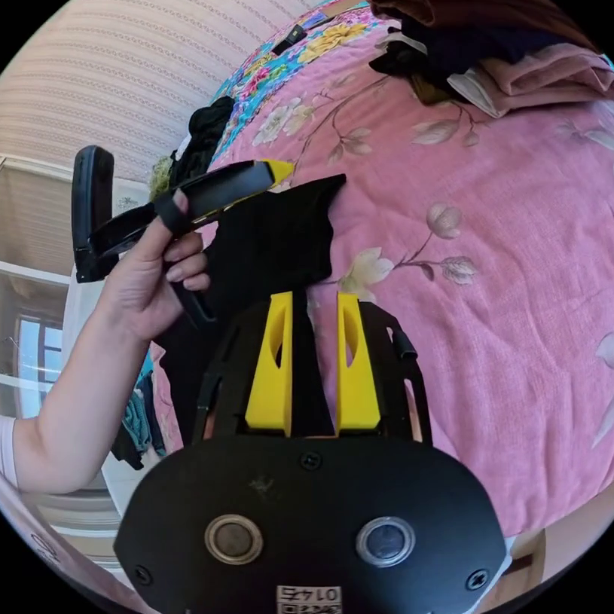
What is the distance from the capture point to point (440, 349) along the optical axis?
0.128 metres

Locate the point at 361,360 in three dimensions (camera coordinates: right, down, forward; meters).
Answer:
(0.021, 0.021, 0.078)

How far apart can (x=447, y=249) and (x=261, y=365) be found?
14.5 cm

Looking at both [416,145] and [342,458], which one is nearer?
[342,458]

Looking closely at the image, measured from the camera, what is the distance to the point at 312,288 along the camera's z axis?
20.7 cm

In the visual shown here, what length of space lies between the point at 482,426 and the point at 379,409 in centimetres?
11.4

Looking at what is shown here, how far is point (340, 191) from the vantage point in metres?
0.200

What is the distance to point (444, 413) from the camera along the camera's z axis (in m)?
0.120

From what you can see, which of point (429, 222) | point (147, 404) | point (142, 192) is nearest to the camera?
point (429, 222)

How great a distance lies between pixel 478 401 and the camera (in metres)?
0.106

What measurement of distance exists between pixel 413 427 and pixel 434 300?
0.104 m

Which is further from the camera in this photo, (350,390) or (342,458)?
(350,390)

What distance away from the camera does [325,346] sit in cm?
19.0

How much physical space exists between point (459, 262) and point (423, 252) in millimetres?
28

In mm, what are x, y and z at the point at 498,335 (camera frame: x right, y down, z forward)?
(125, 21, 103)

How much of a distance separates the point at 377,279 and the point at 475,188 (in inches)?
4.37

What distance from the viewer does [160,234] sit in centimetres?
12.5

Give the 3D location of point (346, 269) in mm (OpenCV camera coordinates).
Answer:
(35, -34, 184)

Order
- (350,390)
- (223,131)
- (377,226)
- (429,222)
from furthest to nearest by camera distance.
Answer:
(223,131), (377,226), (429,222), (350,390)

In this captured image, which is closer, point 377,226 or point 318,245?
point 377,226

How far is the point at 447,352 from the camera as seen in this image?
0.407ft

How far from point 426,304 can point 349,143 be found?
7.86 inches

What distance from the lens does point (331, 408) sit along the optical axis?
178 millimetres
